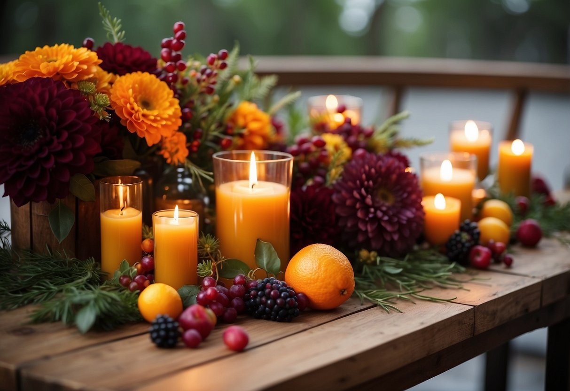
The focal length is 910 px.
Estimate the distance that separates the glass candle holder seen at (253, 201) and the spot at pixel (33, 300). Give it in cm.
=> 25.2 cm
Tell me how far into the scene the wooden vase sits, measured from the camera. Give it in cm.
=> 99.8 cm
Quick one: depth of the orange fruit seen at (321, 276) (cm)?
=> 93.6 cm
Could you check if the spot at pixel (33, 300) is closer to the camera than 50 cm?
=> No
camera to the glass candle holder seen at (253, 201) distance pls
Give it in cm.
=> 98.8 cm
please estimate depth for the pine sprig seen at (404, 277)
Give it in cm.
=> 104.3 cm
What's the depth to the spot at pixel (50, 192) (cm)?
=> 94.0 cm
